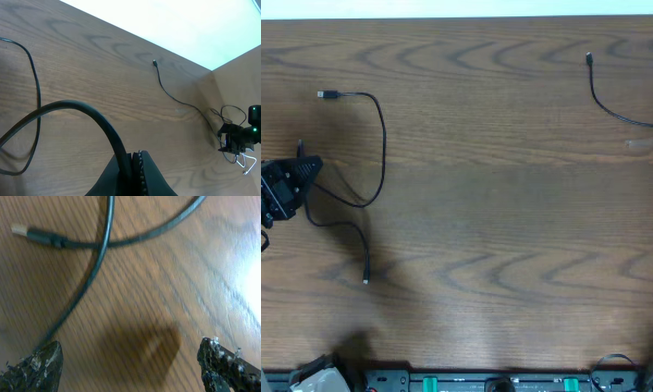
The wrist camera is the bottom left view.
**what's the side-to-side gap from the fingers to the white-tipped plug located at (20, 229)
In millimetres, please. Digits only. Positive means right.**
-81

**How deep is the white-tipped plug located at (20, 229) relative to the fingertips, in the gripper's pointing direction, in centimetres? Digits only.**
6.9

